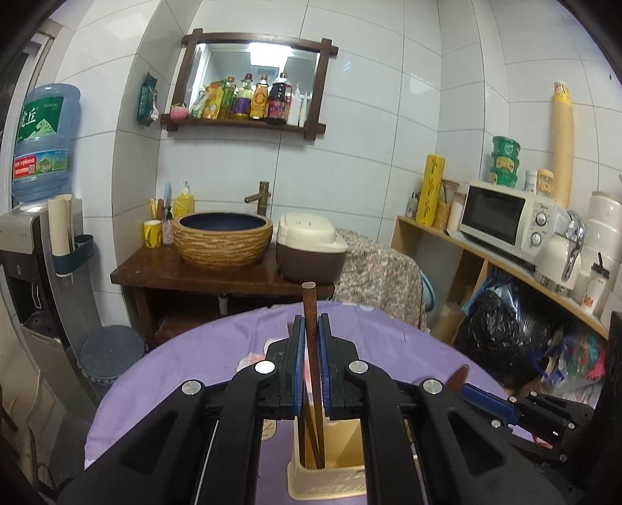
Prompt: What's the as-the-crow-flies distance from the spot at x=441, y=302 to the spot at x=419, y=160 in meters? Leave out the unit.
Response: 0.802

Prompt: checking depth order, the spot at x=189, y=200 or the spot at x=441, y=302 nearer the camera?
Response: spot at x=189, y=200

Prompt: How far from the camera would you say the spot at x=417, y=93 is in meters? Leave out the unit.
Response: 1.027

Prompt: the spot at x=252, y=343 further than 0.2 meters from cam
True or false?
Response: true

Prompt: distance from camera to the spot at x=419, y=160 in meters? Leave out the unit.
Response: 1.187

